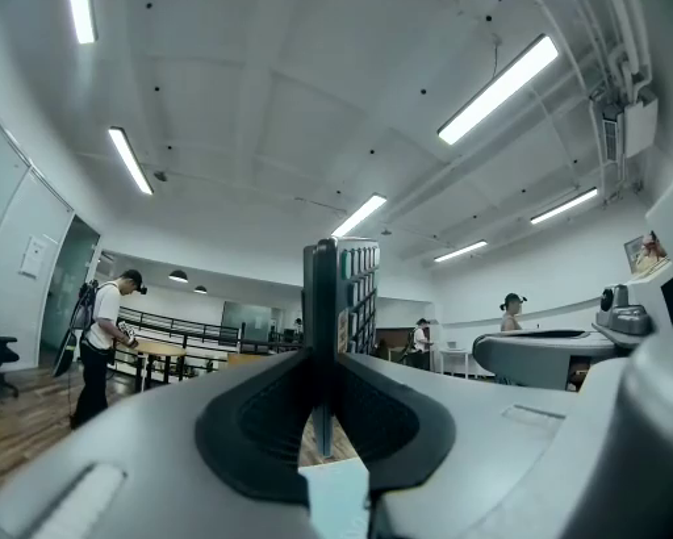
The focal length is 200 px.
<question>camera to pixel (406, 254) distance pls
Answer in feet. Tell me briefly.</question>
<answer>Its depth is about 18.0 feet.</answer>
<question>camera to pixel (481, 263) distance pls
Answer in feet. Tell me briefly.</question>
<answer>Its depth is about 15.5 feet.</answer>
<question>camera to pixel (462, 100) distance pls
Answer in feet. Tell me briefly.</question>
<answer>Its depth is about 5.4 feet.</answer>
<question>camera to pixel (477, 376) distance pls
Answer in feet. Tell me briefly.</question>
<answer>Its depth is about 14.2 feet.</answer>
